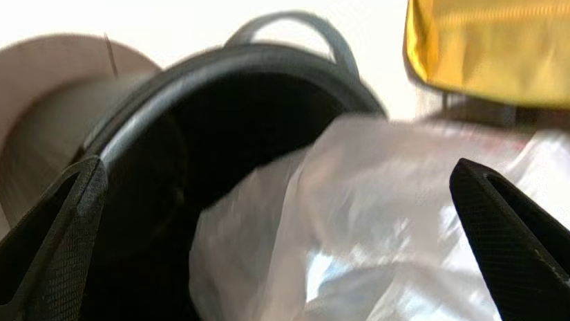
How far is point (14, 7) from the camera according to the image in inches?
15.23

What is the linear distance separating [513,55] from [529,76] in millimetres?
38

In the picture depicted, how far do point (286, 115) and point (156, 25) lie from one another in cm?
20.3

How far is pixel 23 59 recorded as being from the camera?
0.397m

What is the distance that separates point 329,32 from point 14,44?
38.8 centimetres

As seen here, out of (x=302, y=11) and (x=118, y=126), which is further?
(x=302, y=11)

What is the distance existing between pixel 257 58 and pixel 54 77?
27.8 cm

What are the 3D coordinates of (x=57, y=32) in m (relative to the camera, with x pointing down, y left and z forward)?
(-0.120, 0.214, 0.411)

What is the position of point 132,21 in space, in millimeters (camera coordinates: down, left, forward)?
(-138, 153, 447)

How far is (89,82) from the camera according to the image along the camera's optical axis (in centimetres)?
41.6

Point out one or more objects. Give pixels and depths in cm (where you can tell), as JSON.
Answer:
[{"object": "bin", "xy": [211, 120], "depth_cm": 43.2}, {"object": "bag", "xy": [348, 273]}]

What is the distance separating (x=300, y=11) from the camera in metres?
0.587

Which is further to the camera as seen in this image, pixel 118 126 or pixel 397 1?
pixel 397 1

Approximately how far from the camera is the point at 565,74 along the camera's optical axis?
2.054 feet

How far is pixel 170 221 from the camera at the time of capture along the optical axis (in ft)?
1.602

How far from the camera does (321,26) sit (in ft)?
2.022

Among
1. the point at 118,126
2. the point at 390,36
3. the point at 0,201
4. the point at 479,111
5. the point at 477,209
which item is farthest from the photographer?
the point at 479,111

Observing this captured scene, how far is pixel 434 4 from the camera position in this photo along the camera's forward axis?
27.38 inches
